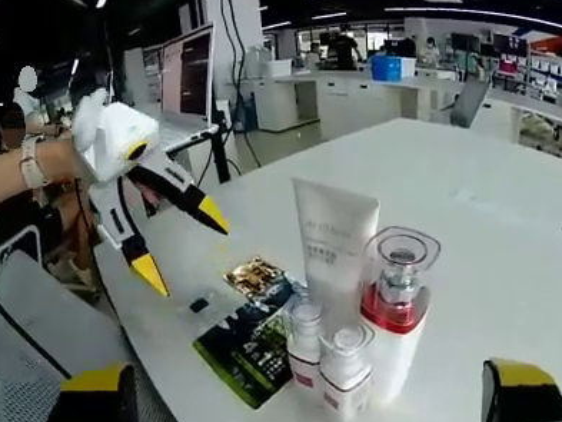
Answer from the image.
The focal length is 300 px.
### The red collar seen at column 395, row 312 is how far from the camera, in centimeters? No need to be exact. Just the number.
15

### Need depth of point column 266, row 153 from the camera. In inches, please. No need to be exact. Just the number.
122

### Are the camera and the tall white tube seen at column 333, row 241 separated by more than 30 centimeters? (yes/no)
no

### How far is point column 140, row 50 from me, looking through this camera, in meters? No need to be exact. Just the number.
3.89

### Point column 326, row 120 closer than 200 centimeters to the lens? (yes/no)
no

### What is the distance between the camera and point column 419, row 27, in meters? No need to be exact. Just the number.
4.53

